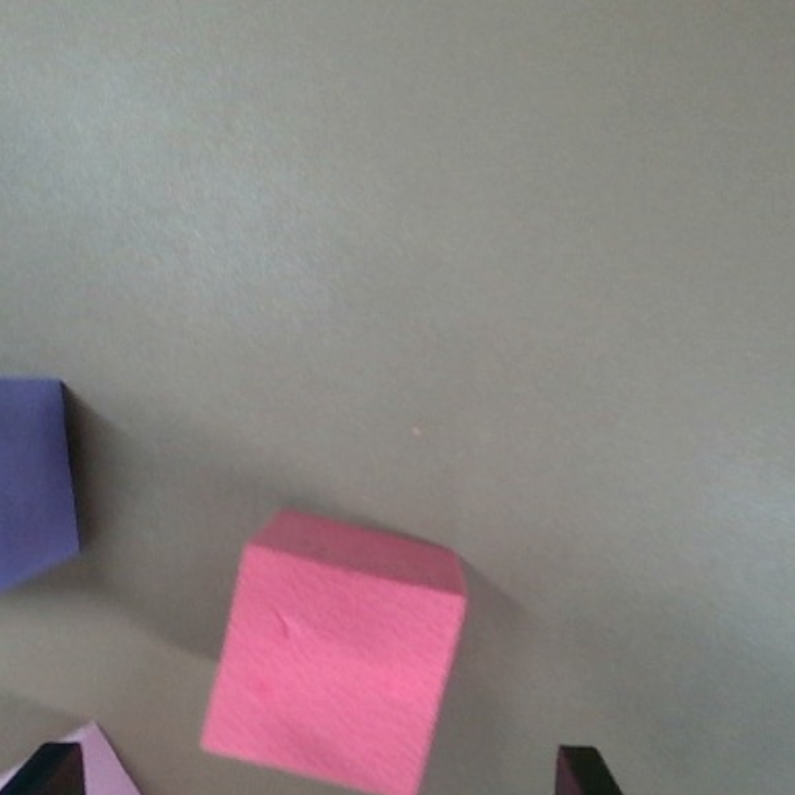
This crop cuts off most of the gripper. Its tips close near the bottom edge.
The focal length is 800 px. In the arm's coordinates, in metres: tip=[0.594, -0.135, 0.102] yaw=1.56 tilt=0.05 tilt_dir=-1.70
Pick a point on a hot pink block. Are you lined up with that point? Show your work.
Hot pink block: at (347, 614)
Spot straight below the gripper: (341, 703)
Gap right in the picture ≈ 0.003 m
Gap up in the picture ≈ 0.024 m
Picture right, in the arm's axes = (cos(yaw), sin(yaw)) = (cos(1.56), sin(1.56)) = (0.011, 1.000)
Picture up, in the arm's axes = (-sin(yaw), cos(yaw)) = (-1.000, 0.011)
Move = gap right × picture right + gap up × picture up = 0.003 × (0.011, 1.000) + 0.024 × (-1.000, 0.011) = (-0.024, 0.003) m
Target = tip + move = (0.594, -0.135) + (-0.024, 0.003) = (0.570, -0.132) m
Length of the move = √((-0.024)² + 0.003²) = 0.024 m
Lined up (within 0.02 m)? 0.024 ≥ 0.02, so no
